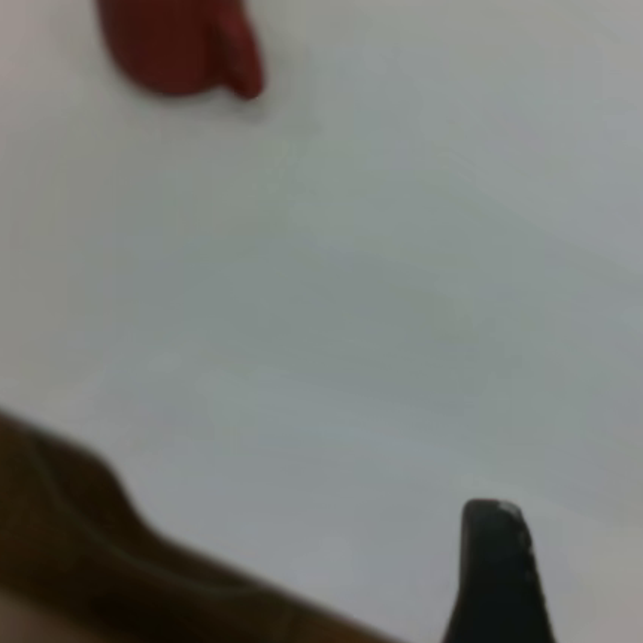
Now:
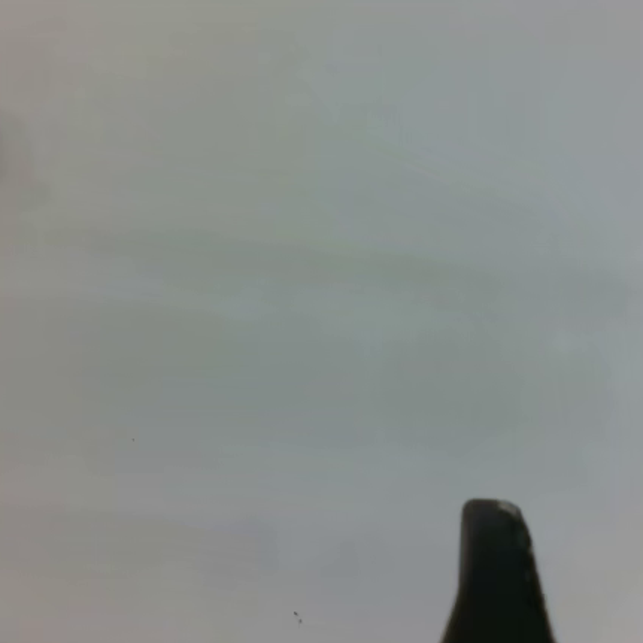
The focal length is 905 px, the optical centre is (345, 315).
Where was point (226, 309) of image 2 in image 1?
[455, 279]
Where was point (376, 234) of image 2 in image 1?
[624, 246]
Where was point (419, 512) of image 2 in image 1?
[595, 530]
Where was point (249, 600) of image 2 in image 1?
[408, 557]
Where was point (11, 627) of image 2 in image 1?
[192, 508]
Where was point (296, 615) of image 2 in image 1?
[447, 586]
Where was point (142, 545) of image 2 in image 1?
[323, 474]
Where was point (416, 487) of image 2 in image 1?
[598, 505]
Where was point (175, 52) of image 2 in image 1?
[471, 21]
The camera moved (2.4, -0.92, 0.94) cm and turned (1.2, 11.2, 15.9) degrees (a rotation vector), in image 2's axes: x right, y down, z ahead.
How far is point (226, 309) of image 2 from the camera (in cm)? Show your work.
In image 1: (455, 279)
Lens distortion: small
Corrected for the turn = (455, 279) rotated by (-1.2, -11.2, -15.9) degrees = (268, 294)
Parallax in x = 268 - 226 = 42 px
Pixels from centre = 268 - 345 = -77 px
Depth = (focal length × move right - pixels from centre × move ahead) / parallax = (905 × 2.4 - (-77) × 0.94) / 42 = (2172 - (-72.38)) / 42 = 2244.38 / 42 = 53.4 cm
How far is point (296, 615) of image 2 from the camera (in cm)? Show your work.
In image 1: (447, 586)
Lens distortion: small
Corrected for the turn = (447, 586) rotated by (-1.2, -11.2, -15.9) degrees = (345, 590)
Parallax in x = 345 - 296 = 49 px
Pixels from centre = 345 - 345 = 0 px
Depth = (focal length × move right - pixels from centre × move ahead) / parallax = (905 × 2.4 - 0 × 0.94) / 49 = (2172 - 0) / 49 = 2172 / 49 = 44.3 cm
